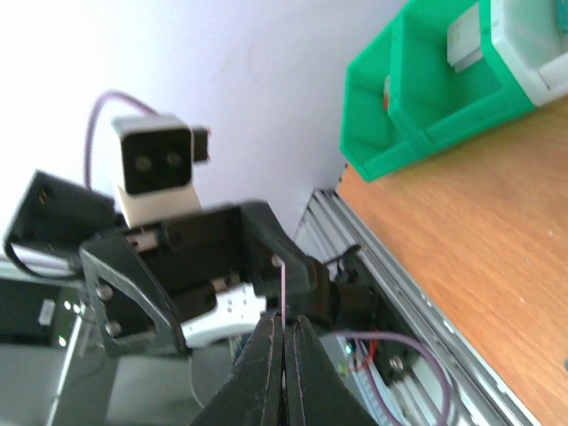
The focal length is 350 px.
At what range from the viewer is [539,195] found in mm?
298

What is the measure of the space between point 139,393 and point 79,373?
8.411ft

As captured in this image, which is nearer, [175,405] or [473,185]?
[473,185]

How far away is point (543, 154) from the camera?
30.3 centimetres

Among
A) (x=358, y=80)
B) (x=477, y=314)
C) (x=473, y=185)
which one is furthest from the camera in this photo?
(x=358, y=80)

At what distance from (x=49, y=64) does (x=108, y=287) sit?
51.0cm

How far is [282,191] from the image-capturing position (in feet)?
2.397

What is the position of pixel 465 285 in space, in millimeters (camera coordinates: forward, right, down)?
(349, 185, 75)

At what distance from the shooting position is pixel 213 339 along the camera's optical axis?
500 mm

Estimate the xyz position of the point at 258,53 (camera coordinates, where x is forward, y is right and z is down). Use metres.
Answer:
(0.582, -0.038, -0.262)

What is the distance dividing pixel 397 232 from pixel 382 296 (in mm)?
86

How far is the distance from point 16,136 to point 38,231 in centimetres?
44.3

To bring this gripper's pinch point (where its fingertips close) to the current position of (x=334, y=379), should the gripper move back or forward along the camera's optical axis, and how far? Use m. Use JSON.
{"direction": "back", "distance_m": 0.036}

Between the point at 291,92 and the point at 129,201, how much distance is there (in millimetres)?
478

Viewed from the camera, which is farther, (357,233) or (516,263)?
(357,233)

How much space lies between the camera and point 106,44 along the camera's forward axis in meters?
0.529

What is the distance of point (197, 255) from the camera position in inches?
8.99

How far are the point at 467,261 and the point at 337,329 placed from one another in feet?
0.567

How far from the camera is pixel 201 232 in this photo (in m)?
0.222

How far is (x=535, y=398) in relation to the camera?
0.269 metres

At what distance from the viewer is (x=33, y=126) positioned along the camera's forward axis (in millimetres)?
563

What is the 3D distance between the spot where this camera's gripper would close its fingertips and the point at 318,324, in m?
0.332

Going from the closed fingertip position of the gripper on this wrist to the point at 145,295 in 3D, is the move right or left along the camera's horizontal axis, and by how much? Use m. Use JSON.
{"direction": "left", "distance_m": 0.059}

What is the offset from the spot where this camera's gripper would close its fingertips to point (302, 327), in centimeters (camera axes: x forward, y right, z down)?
(-1.3, 0.4, -0.6)

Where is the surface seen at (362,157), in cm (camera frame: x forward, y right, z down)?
(50.0, 11.6, -7.6)

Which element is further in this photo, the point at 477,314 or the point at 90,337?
the point at 90,337

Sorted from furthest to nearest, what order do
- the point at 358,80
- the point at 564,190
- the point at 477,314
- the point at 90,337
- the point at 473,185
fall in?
the point at 90,337, the point at 358,80, the point at 473,185, the point at 477,314, the point at 564,190
